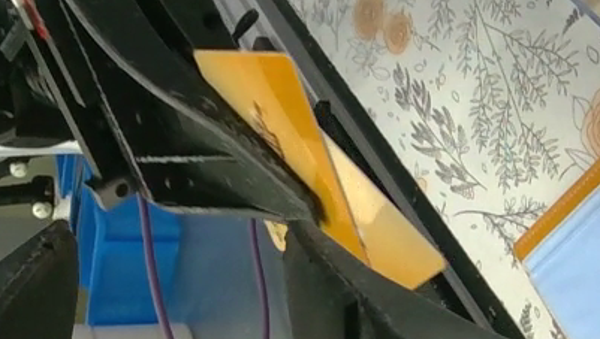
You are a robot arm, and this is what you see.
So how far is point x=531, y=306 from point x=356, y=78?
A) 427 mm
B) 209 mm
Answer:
B
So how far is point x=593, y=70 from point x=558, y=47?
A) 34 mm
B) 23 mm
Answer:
B
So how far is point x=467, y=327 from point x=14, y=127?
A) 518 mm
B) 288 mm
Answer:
B
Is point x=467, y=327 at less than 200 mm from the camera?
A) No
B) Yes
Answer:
B
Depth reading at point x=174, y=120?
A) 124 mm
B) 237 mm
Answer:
B
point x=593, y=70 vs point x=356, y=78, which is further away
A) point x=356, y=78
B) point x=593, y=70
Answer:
A
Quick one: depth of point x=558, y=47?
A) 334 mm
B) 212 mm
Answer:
A
